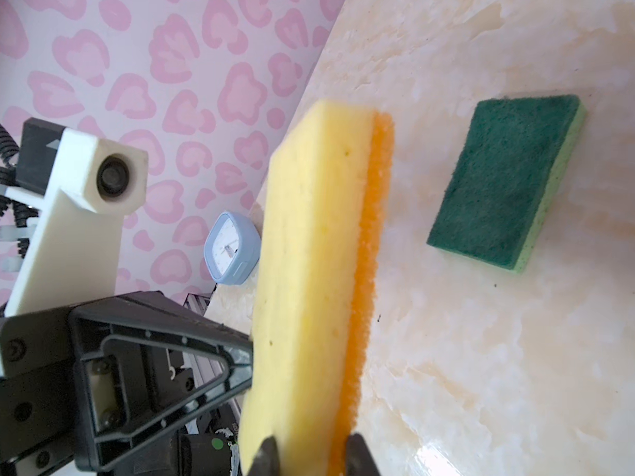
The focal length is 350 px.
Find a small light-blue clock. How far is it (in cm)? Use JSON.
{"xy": [233, 244], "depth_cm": 50.7}
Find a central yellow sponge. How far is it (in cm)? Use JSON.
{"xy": [329, 167], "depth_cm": 8.1}
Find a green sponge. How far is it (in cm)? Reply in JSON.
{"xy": [522, 136], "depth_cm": 24.5}
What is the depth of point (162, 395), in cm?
16.7
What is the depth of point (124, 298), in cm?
16.7
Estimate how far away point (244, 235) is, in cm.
49.6
